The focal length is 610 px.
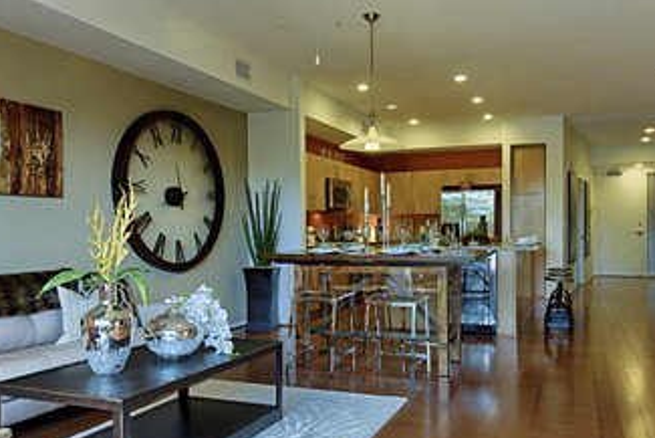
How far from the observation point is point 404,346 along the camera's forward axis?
18.8 ft

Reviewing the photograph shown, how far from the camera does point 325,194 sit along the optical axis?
8.82m

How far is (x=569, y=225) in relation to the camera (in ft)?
32.4

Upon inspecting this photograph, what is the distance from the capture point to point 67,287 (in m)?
4.40

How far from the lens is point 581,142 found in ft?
38.1

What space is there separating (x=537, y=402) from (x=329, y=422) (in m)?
1.40

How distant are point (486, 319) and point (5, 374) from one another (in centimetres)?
462

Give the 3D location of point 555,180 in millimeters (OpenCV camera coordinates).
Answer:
(3510, -576, 9194)

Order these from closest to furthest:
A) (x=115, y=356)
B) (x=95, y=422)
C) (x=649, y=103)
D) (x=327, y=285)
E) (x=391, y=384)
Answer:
1. (x=115, y=356)
2. (x=95, y=422)
3. (x=391, y=384)
4. (x=327, y=285)
5. (x=649, y=103)

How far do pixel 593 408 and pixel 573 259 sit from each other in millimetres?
7296

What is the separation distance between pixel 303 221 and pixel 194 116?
1.66m

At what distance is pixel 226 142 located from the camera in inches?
282

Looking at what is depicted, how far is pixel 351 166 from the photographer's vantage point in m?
9.96

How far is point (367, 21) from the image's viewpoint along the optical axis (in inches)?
205

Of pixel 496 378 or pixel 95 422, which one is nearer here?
pixel 95 422

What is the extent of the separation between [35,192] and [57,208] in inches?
9.8

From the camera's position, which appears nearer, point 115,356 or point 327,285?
point 115,356

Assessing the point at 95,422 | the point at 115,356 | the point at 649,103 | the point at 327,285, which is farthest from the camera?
the point at 649,103

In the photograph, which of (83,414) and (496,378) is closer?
(83,414)

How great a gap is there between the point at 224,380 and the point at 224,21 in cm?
298

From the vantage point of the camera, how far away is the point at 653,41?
5.65 meters

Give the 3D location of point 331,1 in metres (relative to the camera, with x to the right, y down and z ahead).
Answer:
(0.04, -1.66, 4.79)

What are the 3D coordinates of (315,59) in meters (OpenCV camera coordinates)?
(-0.11, -1.63, 6.39)
